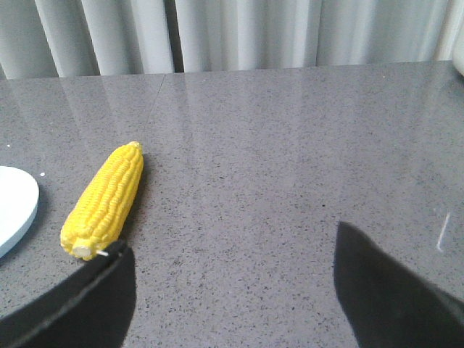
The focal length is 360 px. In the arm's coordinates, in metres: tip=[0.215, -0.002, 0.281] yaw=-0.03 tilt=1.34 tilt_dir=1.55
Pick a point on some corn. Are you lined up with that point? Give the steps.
Corn: at (92, 226)
Spot straight below the gripper: below the picture
Error right in the picture ≈ -0.136 m
Error up in the picture ≈ 0.155 m
Picture right, in the arm's axes = (cos(yaw), sin(yaw)) = (cos(-0.03), sin(-0.03)) = (1.000, -0.030)
Picture up, in the arm's axes = (-sin(yaw), cos(yaw)) = (0.030, 1.000)
Move = error right × picture right + error up × picture up = -0.136 × (1.000, -0.030) + 0.155 × (0.030, 1.000) = (-0.131, 0.159) m
Target = tip + move = (0.215, -0.002) + (-0.131, 0.159) = (0.084, 0.157) m
Distance to move = √((-0.131)² + 0.159²) = 0.206 m
Lined up (within 0.02 m)? 0.206 ≥ 0.02, so no
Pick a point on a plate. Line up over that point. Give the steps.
Plate: at (18, 185)
Spot straight below the gripper: below the picture
Error right in the picture ≈ -0.263 m
Error up in the picture ≈ 0.256 m
Picture right, in the arm's axes = (cos(yaw), sin(yaw)) = (cos(-0.03), sin(-0.03)) = (1.000, -0.030)
Picture up, in the arm's axes = (-sin(yaw), cos(yaw)) = (0.030, 1.000)
Move = error right × picture right + error up × picture up = -0.263 × (1.000, -0.030) + 0.256 × (0.030, 1.000) = (-0.255, 0.264) m
Target = tip + move = (0.215, -0.002) + (-0.255, 0.264) = (-0.040, 0.262) m
Distance to move = √((-0.255)² + 0.264²) = 0.367 m
Lined up already (within 0.02 m)? 0.367 ≥ 0.02, so no
